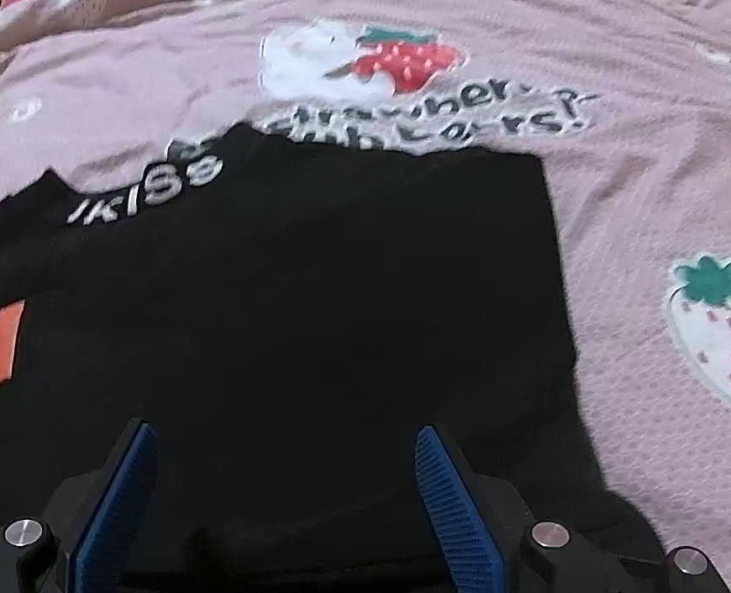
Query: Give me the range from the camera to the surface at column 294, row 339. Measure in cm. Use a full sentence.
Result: From the viewpoint of this photo, the surface at column 294, row 339 is 17.2 centimeters away.
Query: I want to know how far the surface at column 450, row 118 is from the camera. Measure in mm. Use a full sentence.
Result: From the viewpoint of this photo, the surface at column 450, row 118 is 263 millimeters away.
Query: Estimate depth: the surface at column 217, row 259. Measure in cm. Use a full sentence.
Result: The surface at column 217, row 259 sits 20.3 centimeters from the camera.
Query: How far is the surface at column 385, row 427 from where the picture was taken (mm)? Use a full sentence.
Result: Seen from the camera, the surface at column 385, row 427 lies at a depth of 147 millimeters.
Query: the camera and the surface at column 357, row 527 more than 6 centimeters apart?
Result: yes
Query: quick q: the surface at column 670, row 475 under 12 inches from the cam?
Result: yes
